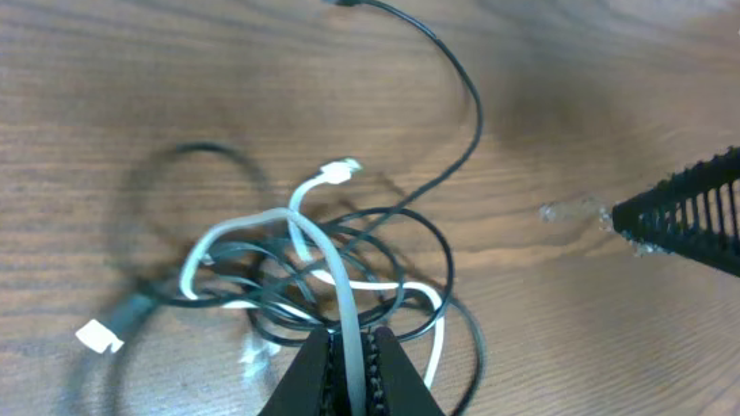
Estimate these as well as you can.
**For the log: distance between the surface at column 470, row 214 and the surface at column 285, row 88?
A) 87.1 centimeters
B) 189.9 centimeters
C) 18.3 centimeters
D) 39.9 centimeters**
C

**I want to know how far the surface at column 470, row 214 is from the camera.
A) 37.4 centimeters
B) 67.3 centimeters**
A

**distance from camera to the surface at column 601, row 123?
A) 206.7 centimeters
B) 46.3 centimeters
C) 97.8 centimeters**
B

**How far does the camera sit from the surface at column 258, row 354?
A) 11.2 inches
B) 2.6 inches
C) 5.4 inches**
A

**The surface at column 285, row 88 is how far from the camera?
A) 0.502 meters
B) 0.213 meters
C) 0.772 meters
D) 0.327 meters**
D

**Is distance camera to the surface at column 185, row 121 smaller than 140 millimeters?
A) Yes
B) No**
B

